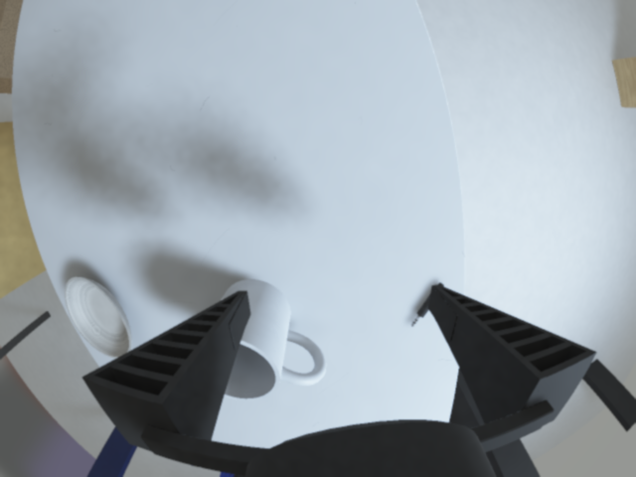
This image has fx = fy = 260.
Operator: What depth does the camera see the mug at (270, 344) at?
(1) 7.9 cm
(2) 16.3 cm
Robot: 2
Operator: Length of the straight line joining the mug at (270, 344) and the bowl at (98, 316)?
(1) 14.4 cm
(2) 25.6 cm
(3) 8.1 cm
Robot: 2
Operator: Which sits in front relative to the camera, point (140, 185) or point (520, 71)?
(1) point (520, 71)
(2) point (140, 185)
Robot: 2
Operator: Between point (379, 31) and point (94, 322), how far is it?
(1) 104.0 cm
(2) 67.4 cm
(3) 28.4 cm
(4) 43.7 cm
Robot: 4
